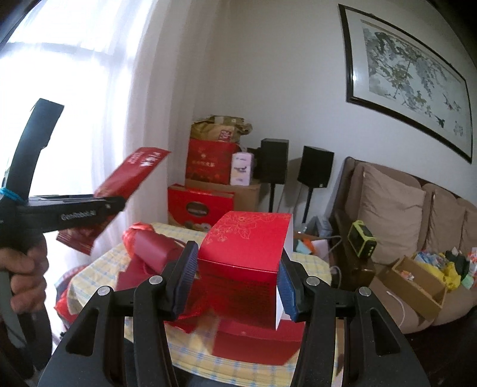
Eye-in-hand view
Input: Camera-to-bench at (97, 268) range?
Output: approximately 360 millimeters
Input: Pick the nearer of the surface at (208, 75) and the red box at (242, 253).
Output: the red box at (242, 253)
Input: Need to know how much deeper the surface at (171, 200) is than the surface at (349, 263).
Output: approximately 314 millimeters
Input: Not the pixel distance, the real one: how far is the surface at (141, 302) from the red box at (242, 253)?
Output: approximately 69 millimeters
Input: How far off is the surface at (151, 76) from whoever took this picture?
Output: approximately 510 millimeters
